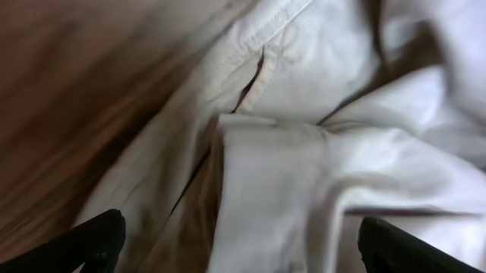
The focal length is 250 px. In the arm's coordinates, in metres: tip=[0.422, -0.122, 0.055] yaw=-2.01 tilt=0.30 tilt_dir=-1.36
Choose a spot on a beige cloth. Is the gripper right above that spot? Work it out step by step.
Beige cloth: pixel (296, 171)
Spot straight below the gripper: (220, 171)
Gap right in the image ≈ 0.048 m
Gap up in the image ≈ -0.003 m
Image right, in the arm's axes = (cos(yaw), sin(yaw)) = (cos(-2.01), sin(-2.01)) = (-0.425, -0.905)
Image up, in the arm's axes = (-sin(yaw), cos(yaw)) = (0.905, -0.425)
Move = gap right · image right + gap up · image up = 0.048 · (-0.425, -0.905) + (-0.003) · (0.905, -0.425) = (-0.023, -0.042) m
Goal = tip + move = (0.422, -0.122) + (-0.023, -0.042) = (0.399, -0.164) m
Distance to move = √((-0.023)² + (-0.042)²) = 0.048 m
Lined up (within 0.02 m)? 0.048 ≥ 0.02, so no
